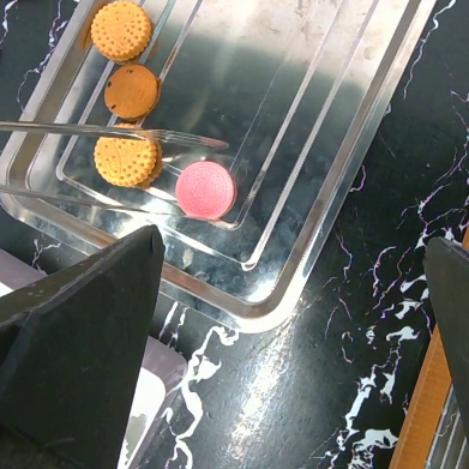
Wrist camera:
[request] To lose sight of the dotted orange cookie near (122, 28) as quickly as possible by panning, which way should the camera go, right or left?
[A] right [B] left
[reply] [A] right
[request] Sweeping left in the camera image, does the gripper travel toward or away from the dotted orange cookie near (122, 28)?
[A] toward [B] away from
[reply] [A] toward
